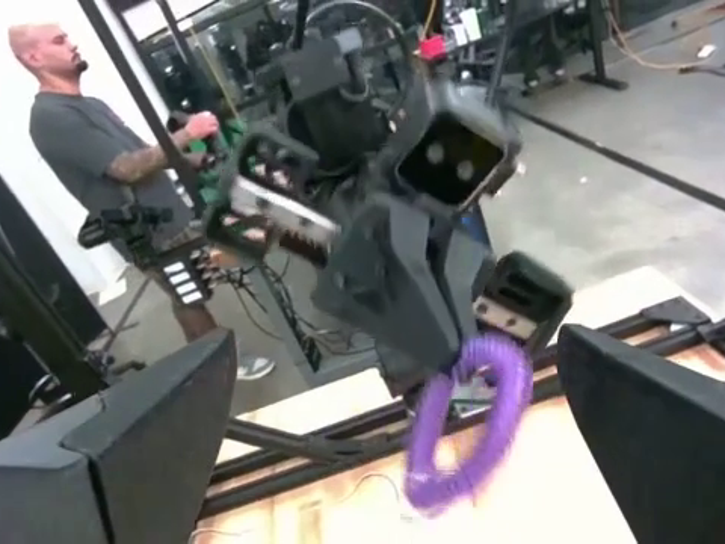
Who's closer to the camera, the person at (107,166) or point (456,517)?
point (456,517)

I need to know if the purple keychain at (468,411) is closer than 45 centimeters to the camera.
no

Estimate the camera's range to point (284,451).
64 centimeters

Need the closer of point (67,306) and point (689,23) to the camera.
point (67,306)

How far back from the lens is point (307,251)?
23 centimeters

